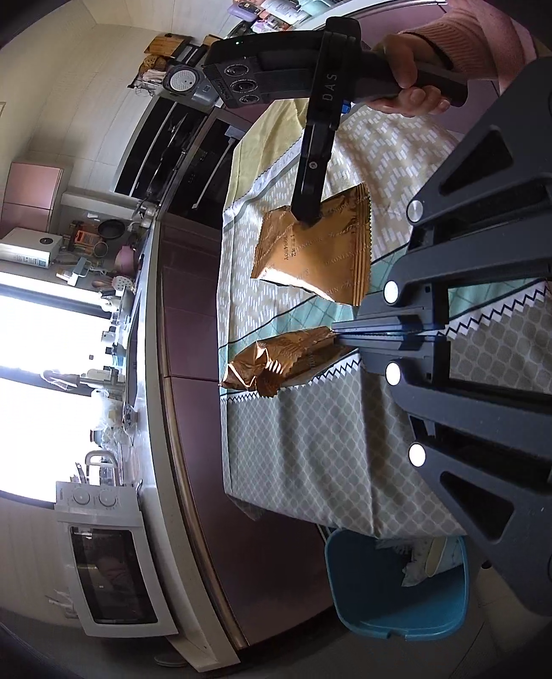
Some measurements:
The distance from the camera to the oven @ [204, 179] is 153.0 centimeters.
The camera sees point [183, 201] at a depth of 158.9 centimeters.
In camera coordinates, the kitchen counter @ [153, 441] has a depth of 51.4 centimeters.
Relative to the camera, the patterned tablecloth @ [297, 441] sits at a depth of 27.5 centimeters.
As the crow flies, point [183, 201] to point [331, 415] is 182.2 centimeters.
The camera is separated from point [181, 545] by 35.5 centimeters.
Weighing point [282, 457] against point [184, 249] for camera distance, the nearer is point [282, 457].
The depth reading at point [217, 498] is 47.9 centimeters.
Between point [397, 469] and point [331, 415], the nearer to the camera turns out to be point [397, 469].
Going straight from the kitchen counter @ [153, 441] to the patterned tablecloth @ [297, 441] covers 40.2 centimeters.
